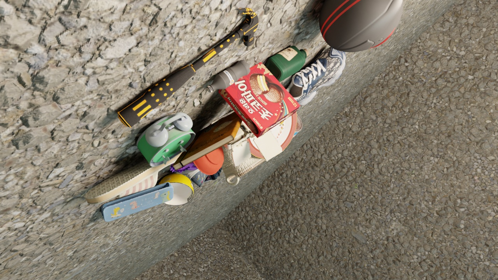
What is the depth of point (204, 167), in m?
1.302
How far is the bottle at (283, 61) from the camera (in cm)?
95.5
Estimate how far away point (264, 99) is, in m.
0.860
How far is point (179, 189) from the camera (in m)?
1.125
